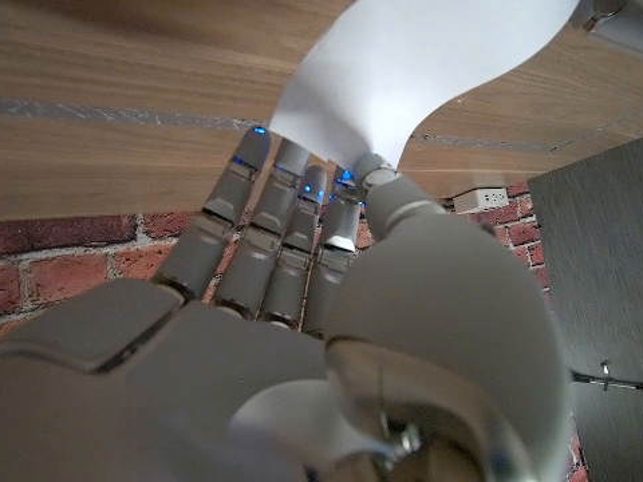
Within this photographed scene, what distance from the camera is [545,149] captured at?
1.880 ft

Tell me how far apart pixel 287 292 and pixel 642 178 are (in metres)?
2.12

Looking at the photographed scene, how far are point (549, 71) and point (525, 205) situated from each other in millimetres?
785

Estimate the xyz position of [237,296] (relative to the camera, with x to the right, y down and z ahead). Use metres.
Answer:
(-0.029, 0.018, 0.101)

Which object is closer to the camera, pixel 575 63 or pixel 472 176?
pixel 575 63

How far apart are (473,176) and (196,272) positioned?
27.58 inches

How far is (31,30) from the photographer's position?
159mm

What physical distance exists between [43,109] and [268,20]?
0.18 metres

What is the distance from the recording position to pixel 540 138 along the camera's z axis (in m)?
0.51

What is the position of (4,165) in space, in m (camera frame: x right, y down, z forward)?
(-0.291, -0.064, 0.267)

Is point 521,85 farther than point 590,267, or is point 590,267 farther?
point 590,267

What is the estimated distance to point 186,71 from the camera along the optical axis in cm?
21.0

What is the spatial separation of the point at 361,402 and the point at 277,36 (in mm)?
213

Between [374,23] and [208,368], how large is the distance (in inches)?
4.59

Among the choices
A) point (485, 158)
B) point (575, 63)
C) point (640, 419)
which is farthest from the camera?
point (640, 419)

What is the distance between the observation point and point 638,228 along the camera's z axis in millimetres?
1521

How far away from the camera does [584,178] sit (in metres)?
1.69

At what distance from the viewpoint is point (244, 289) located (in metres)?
0.10

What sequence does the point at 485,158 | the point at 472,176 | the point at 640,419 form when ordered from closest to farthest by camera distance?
the point at 485,158, the point at 472,176, the point at 640,419

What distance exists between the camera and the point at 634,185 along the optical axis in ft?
5.03

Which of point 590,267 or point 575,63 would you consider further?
point 590,267

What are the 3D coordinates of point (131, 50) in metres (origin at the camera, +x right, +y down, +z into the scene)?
(-0.117, -0.108, 0.184)

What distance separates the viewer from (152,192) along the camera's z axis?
390 mm
